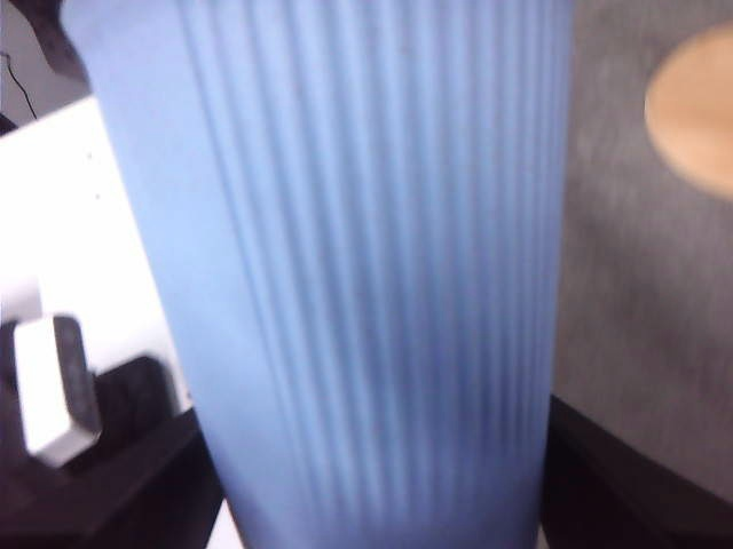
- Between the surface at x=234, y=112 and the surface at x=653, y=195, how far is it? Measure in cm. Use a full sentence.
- The direct distance between the surface at x=653, y=195 and the surface at x=234, y=112 works out to 35.4 centimeters.
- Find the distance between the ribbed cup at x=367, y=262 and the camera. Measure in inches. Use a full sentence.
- Looking through the camera, the ribbed cup at x=367, y=262 is about 2.5 inches away.
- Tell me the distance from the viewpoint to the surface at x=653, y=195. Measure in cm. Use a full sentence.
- Relative to the camera, the surface at x=653, y=195 sits at a depth of 34.7 centimeters.
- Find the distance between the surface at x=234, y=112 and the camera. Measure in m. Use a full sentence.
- In this image, the depth of the surface at x=234, y=112 is roughly 0.057 meters.
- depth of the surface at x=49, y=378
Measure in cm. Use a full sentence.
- The estimated depth of the surface at x=49, y=378 from the camera is 23.7 centimeters.
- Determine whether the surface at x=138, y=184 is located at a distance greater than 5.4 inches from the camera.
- No
